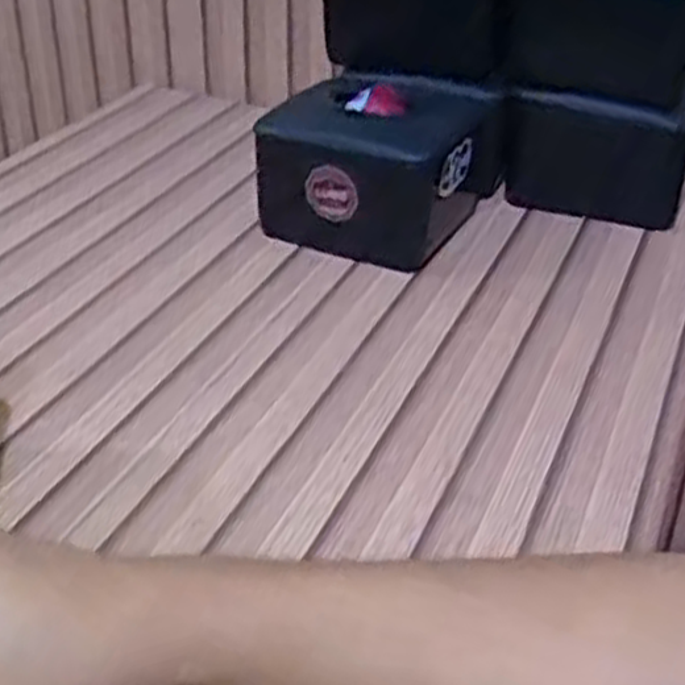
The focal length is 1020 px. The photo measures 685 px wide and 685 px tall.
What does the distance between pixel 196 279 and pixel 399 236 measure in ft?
0.443

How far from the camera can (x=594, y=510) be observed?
1.566 ft

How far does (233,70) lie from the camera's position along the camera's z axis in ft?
3.017

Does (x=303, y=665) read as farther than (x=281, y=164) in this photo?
No

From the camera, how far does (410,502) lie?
1.581ft

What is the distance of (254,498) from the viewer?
480 millimetres

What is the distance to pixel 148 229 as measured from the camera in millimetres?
724

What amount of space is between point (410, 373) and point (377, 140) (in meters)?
0.161

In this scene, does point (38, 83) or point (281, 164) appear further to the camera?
point (38, 83)

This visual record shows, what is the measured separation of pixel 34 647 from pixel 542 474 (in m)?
0.274

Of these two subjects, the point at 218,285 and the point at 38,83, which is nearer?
the point at 218,285

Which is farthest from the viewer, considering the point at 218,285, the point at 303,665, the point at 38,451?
the point at 218,285

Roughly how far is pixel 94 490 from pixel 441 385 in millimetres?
194

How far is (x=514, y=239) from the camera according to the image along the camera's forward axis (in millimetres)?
703

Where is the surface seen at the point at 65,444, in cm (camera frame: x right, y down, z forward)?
(-13.7, 5.0, 50.8)

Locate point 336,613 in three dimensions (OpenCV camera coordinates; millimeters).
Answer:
(-2, 86, 329)

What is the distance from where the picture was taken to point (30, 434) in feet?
1.689

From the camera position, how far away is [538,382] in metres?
0.552

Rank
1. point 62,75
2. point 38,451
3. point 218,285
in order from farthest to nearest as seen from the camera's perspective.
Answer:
point 62,75
point 218,285
point 38,451

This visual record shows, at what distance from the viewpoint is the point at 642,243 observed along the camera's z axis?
0.716m

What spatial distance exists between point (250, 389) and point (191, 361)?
45mm

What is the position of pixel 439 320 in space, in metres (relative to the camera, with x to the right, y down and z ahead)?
(0.059, -0.013, 0.622)

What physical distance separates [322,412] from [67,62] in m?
0.604
